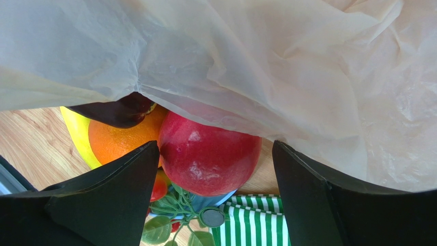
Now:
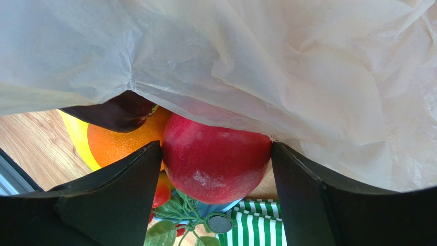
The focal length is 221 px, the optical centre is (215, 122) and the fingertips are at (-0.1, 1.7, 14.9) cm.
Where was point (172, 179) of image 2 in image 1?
[169, 171]
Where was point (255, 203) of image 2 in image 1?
[246, 197]
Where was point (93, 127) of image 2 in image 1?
[94, 125]
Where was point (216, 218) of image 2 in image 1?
[210, 211]
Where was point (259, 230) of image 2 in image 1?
[250, 223]
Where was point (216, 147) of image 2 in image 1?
[210, 140]
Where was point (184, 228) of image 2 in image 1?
[179, 223]
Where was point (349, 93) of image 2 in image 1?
[329, 94]
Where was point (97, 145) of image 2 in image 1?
[97, 142]
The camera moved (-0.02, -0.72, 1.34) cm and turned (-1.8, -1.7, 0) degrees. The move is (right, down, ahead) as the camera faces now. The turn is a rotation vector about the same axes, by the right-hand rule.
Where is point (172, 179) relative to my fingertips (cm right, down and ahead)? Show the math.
Same point in image 1: (169, 171)
Lens distortion: small
With the camera's turn undone = (169, 171) rotated by (1.8, 1.7, 0) degrees = (176, 164)
Parallax in y = 164 - 179 = -15 px
Pixels from centre = 164 - 122 = 42 px
Depth = (focal length × move down - pixels from centre × move ahead) / parallax = (221 × (-0.72) - 42 × 1.34) / (-15) = (-159.12 - 56.28) / (-15) = -215.4 / (-15) = 14.4 cm
Right of the camera = (x - centre x) × depth / focal length = (172 - 215) × 14.4 / 221 = -2.8 cm
Down from the camera = (y - centre y) × depth / focal length = (179 - 122) × 14.4 / 221 = 3.7 cm
Offset = (right, down, depth) - fingertips = (-2.8, 3.7, 14.4) - (-0.1, 1.7, 14.9) = (-2.7, 2.0, -0.5) cm
Between the fingers? maybe
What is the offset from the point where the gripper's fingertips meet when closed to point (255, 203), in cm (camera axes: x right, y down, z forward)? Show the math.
Same point in image 1: (246, 197)
Lens distortion: small
With the camera's turn undone = (246, 197) rotated by (1.8, 1.7, 0) degrees = (252, 190)
Parallax in y = 190 - 203 = -13 px
Pixels from centre = 190 - 122 = 68 px
Depth = (focal length × move down - pixels from centre × move ahead) / parallax = (221 × (-0.72) - 68 × 1.34) / (-13) = (-159.12 - 91.12) / (-13) = -250.24 / (-13) = 19.2 cm
Right of the camera = (x - centre x) × depth / focal length = (255 - 215) × 19.2 / 221 = 3.5 cm
Down from the camera = (y - centre y) × depth / focal length = (203 - 122) × 19.2 / 221 = 7.0 cm
Offset = (right, down, depth) - fingertips = (3.5, 7.0, 19.2) - (-0.1, 1.7, 14.9) = (3.6, 5.3, 4.3) cm
Between the fingers? no
